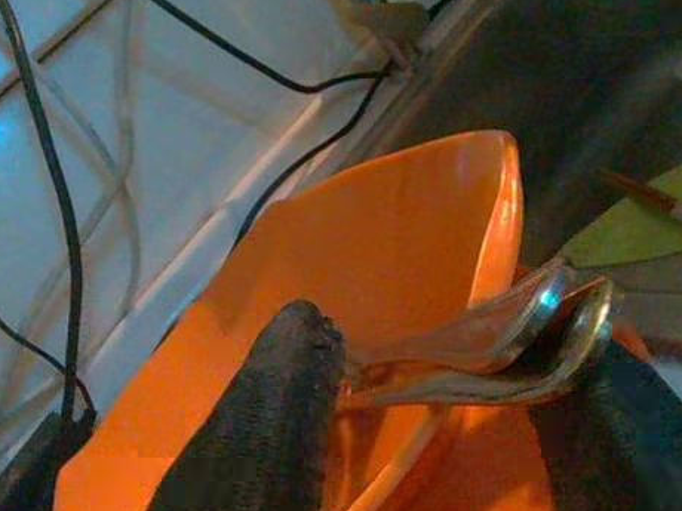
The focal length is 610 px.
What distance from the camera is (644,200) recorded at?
0.451m

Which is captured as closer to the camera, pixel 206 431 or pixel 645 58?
pixel 206 431

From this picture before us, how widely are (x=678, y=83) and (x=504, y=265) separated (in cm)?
48.3

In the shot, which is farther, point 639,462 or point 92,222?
point 92,222

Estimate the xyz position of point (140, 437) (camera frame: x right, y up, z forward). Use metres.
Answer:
(-0.084, -0.077, 0.253)

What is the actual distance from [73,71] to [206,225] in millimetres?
145

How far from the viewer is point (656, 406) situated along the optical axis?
0.216 ft

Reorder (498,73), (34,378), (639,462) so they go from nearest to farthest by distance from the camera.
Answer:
(639,462), (34,378), (498,73)

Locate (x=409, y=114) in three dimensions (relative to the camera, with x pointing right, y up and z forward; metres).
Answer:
(0.055, 0.111, 0.482)

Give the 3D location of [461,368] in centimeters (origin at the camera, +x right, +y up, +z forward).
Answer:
(1.9, -1.8, 9.2)

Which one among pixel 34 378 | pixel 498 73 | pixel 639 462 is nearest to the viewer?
pixel 639 462

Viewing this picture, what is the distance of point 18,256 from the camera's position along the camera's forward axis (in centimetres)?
42.4

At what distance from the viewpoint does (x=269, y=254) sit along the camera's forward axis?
0.292 m

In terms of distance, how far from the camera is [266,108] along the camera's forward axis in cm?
52.5

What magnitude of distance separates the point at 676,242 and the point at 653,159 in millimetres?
119

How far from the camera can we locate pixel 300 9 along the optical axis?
21.11 inches

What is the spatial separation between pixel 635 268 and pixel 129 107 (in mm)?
384

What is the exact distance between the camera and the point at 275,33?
524 millimetres

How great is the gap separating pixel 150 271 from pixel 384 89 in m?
0.255

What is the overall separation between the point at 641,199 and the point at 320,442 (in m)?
0.451

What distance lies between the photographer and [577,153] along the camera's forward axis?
542 mm

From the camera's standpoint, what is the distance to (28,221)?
0.426 meters

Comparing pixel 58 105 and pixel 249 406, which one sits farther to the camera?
pixel 58 105
